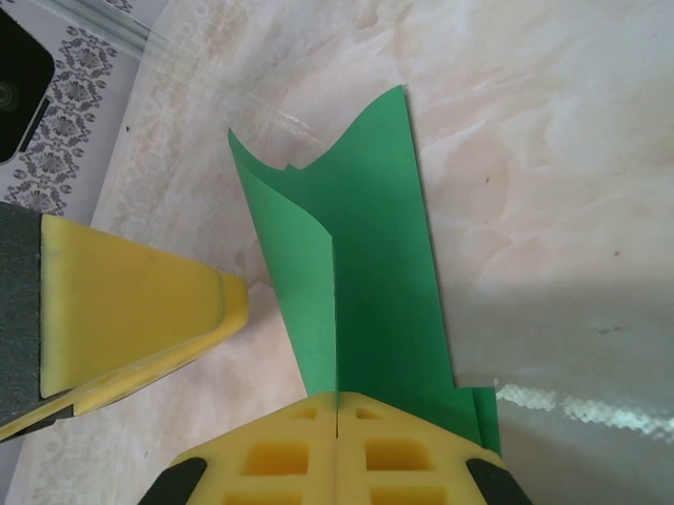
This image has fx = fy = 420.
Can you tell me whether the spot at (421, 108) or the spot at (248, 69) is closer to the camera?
The spot at (421, 108) is the nearer one.
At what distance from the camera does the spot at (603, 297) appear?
Roughly 3.1 inches from the viewpoint.
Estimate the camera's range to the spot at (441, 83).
Somewhere near 5.0 inches.
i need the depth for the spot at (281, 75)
The camera is 8.6 inches from the spot at (281, 75).
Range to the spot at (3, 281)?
Maybe 2.9 inches.
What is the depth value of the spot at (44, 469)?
15.1 inches, roughly.
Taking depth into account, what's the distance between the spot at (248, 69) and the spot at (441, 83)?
approx 6.8 inches
